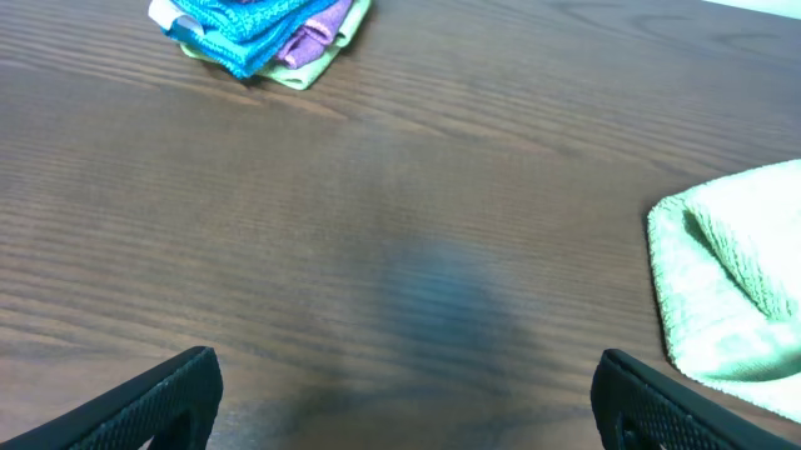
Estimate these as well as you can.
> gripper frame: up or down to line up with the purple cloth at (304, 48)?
up
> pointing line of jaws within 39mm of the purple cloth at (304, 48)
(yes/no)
No
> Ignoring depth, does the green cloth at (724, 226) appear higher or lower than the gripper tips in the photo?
Higher
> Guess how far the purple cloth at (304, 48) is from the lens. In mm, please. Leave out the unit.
295
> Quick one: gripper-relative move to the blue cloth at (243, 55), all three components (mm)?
left: 103, up: 56 and forward: 211
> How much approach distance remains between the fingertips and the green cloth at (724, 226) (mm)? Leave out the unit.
161
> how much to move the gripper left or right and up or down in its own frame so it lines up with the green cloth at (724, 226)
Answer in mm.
right: 206 and down: 42
